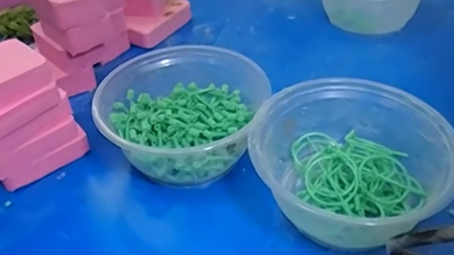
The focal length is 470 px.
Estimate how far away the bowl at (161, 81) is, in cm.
39.5
